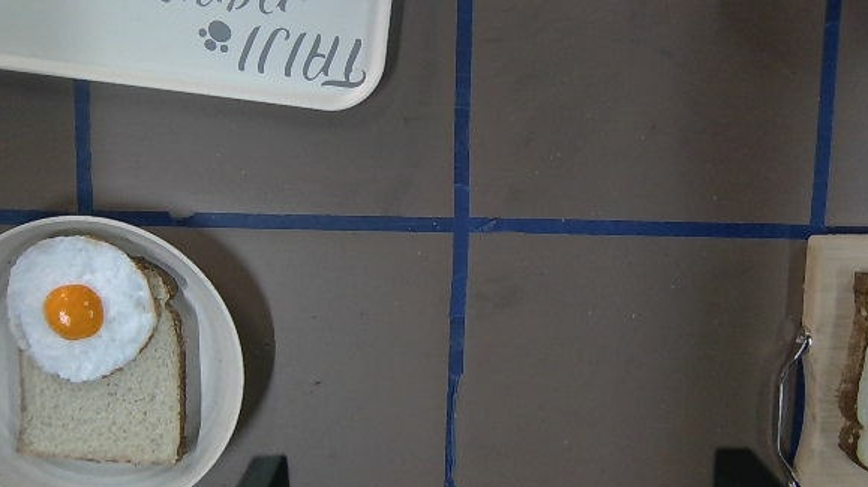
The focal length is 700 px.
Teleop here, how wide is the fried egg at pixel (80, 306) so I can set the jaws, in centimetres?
Roughly 9 cm.

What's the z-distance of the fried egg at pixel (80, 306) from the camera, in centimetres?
Roughly 43 cm.

